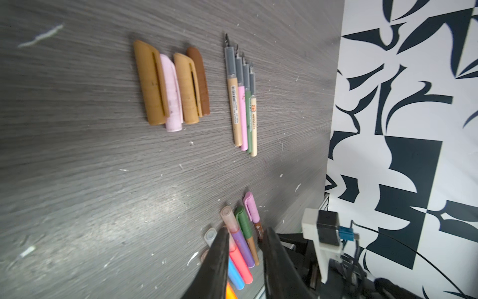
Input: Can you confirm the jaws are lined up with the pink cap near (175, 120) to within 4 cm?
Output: no
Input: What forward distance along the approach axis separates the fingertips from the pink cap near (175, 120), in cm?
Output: I'd say 7.8 cm.
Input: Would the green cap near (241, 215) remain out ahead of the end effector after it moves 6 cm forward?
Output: yes
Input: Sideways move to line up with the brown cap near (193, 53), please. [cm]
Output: Close to 4.5 cm to the left.
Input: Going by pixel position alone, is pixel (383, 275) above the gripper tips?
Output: No.
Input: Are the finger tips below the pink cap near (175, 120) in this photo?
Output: Yes.
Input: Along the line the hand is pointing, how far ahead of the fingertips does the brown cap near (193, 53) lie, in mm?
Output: 110 mm ahead.
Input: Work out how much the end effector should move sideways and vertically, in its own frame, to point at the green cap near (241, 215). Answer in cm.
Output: Move the gripper 0.3 cm to the left and 10.8 cm down.
